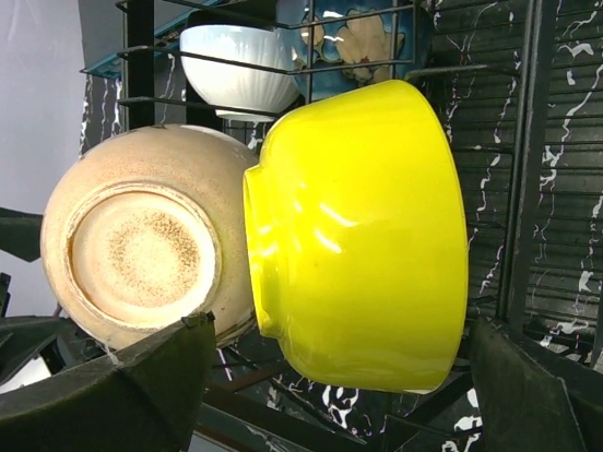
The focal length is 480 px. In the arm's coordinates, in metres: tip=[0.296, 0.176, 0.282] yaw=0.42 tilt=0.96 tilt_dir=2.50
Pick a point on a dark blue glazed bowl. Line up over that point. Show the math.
Dark blue glazed bowl: pixel (352, 40)
Going straight down, the gripper lands at: (339, 322)
Offset right in the picture ≈ -0.101 m (measured parallel to the ground, though from here the point appears right of the landing spot)
Offset up in the picture ≈ 0.158 m
Picture right, in the arm's axes = (cos(yaw), sin(yaw)) = (cos(0.42), sin(0.42)) = (0.913, 0.408)
Picture up, in the arm's axes = (-sin(yaw), cos(yaw)) = (-0.408, 0.913)
Move = offset right × picture right + offset up × picture up = -0.101 × (0.913, 0.408) + 0.158 × (-0.408, 0.913) = (-0.157, 0.103) m
New position = tip + move = (0.296, 0.176) + (-0.157, 0.103) = (0.139, 0.279) m
Distance to move = √((-0.157)² + 0.103²) = 0.188 m
Lined up already (within 0.02 m)? 0.188 ≥ 0.02, so no
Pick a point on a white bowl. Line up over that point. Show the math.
White bowl: pixel (233, 86)
Going straight down, the gripper lands at: (339, 322)
Offset right in the picture ≈ -0.237 m
Offset up in the picture ≈ 0.154 m
Picture right, in the arm's axes = (cos(yaw), sin(yaw)) = (cos(0.42), sin(0.42)) = (0.913, 0.408)
Picture up, in the arm's axes = (-sin(yaw), cos(yaw)) = (-0.408, 0.913)
Move = offset right × picture right + offset up × picture up = -0.237 × (0.913, 0.408) + 0.154 × (-0.408, 0.913) = (-0.279, 0.044) m
New position = tip + move = (0.296, 0.176) + (-0.279, 0.044) = (0.017, 0.220) m
Distance to move = √((-0.279)² + 0.044²) = 0.282 m
Lined up already (within 0.02 m)? 0.282 ≥ 0.02, so no
